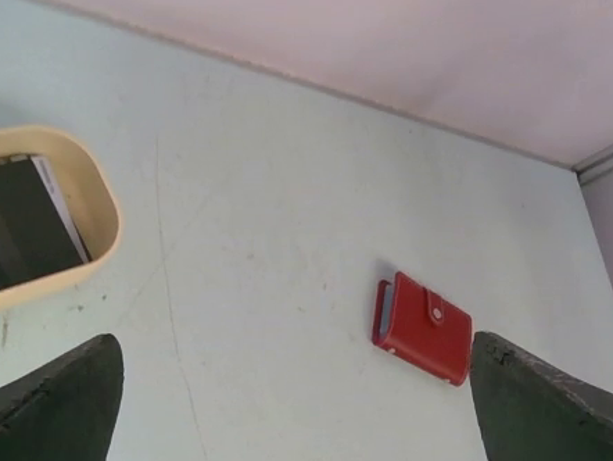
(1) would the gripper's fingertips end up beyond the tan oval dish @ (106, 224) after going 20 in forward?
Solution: yes
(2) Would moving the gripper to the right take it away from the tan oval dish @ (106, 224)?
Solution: yes
